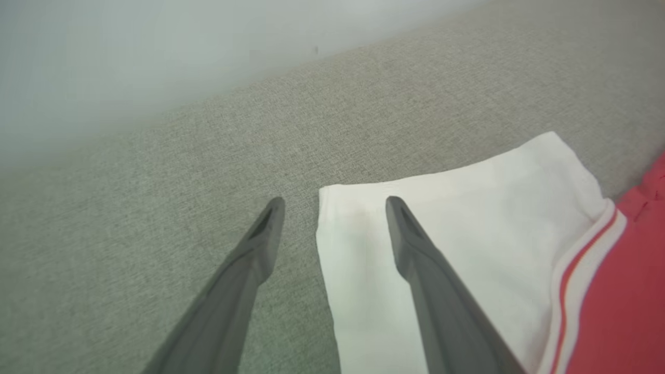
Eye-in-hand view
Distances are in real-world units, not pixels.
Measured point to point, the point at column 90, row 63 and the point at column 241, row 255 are 30.8 cm apart.
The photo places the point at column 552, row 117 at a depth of 19.3 cm.
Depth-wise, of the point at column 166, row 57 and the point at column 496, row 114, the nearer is the point at column 496, row 114.
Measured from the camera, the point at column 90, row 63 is 23.7 cm away.
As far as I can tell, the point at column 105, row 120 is 28.3 cm from the camera.
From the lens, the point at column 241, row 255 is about 7.9 cm away.
